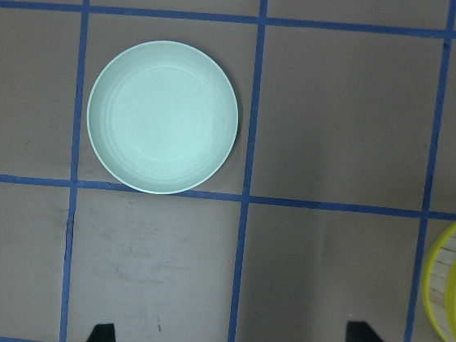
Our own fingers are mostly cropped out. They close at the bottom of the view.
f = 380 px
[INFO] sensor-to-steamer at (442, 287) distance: 467 mm.
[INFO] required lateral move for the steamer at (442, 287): Right.
